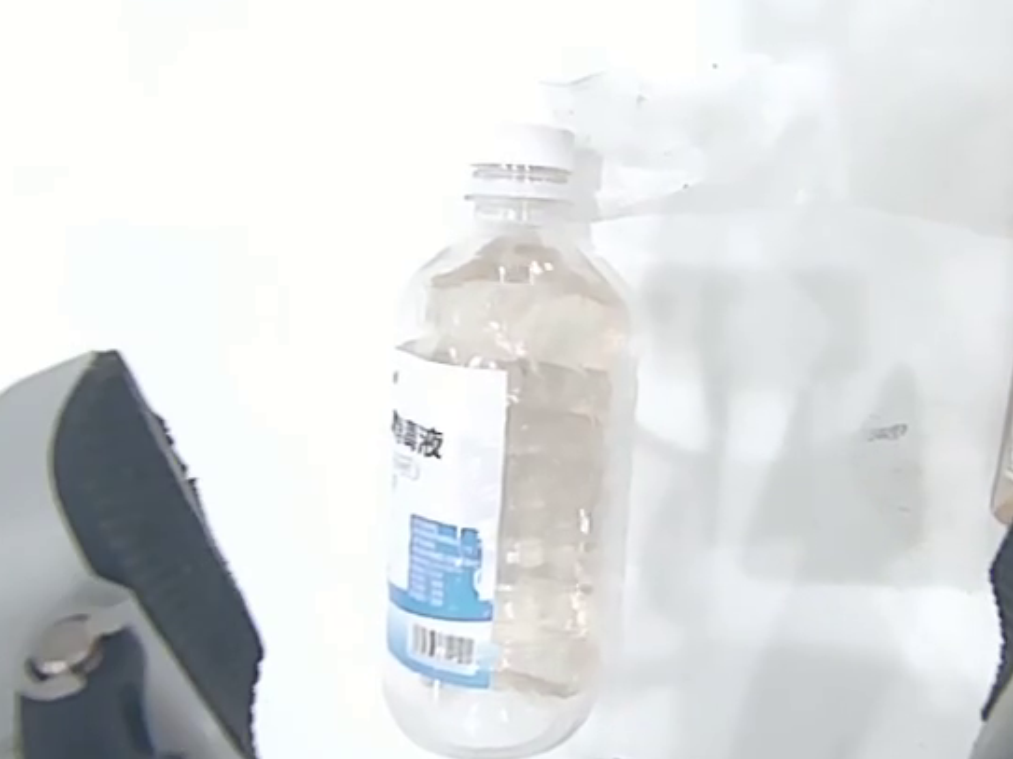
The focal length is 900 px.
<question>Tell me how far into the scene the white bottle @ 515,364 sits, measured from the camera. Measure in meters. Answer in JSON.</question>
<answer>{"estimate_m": 0.236}</answer>
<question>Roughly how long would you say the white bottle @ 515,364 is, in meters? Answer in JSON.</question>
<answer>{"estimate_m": 0.181}</answer>
